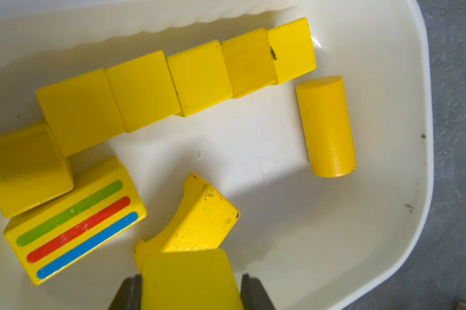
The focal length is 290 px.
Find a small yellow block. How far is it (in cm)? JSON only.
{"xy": [140, 79], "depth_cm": 14.0}
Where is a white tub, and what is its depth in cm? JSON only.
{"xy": [322, 235], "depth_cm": 19.9}
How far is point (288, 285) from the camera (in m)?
0.171
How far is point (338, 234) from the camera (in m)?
0.196
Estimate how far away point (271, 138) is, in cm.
20.7
